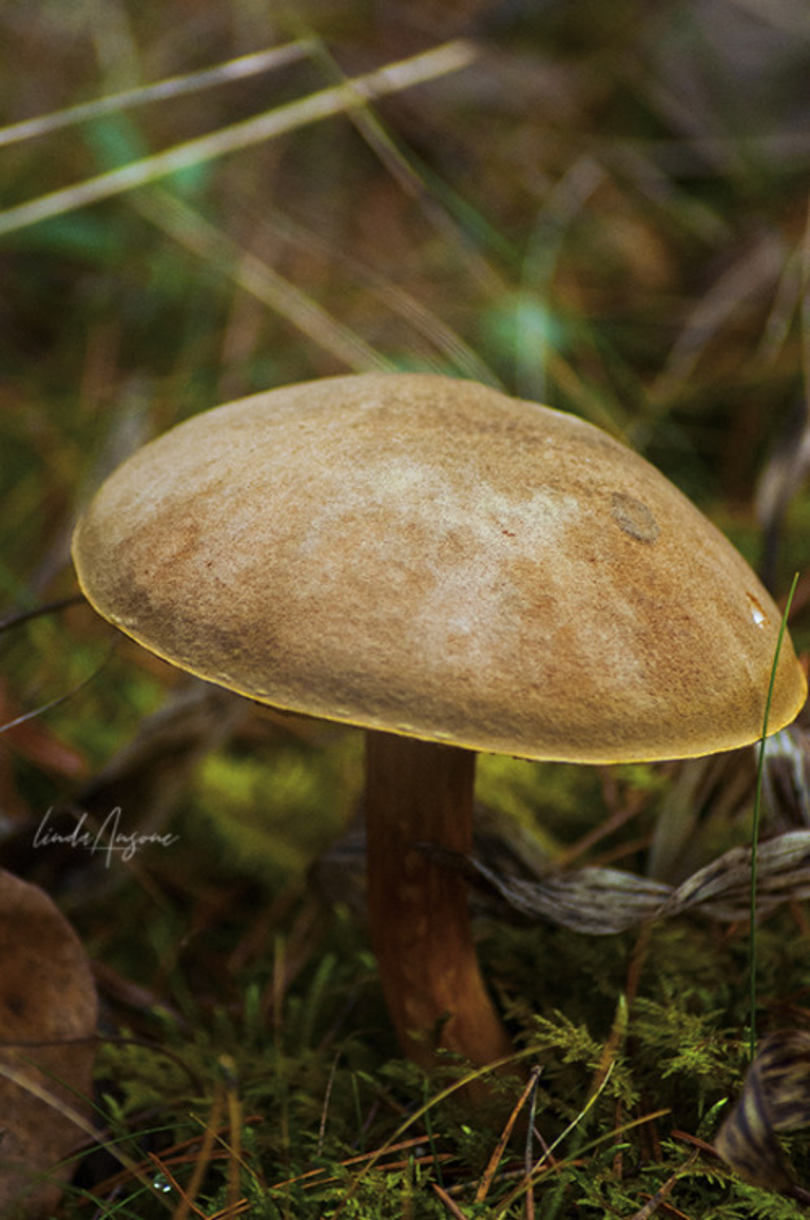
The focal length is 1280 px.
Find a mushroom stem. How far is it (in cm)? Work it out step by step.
Position in the image: (425, 898)
Edge pixels: (402, 739), (435, 1064)
Apparent size = sqrt((435 - 402)^2 + (1064 - 739)^2) = 327 px
Real size ≈ 3.9 cm
Depth = focal length * real size / apparent size = 1280 * 3.9 / 327 = 15.3 cm
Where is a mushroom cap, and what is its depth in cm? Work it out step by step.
Position in the image: (438, 576)
Edge pixels: (93, 505), (796, 661)
Apparent size = sqrt((796 - 93)^2 + (661 - 505)^2) = 720 px
Real size ≈ 7.1 cm
Depth = focal length * real size / apparent size = 1280 * 7.1 / 720 = 12.6 cm
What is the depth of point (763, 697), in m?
0.130
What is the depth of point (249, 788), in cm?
22.2
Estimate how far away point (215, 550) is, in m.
0.126
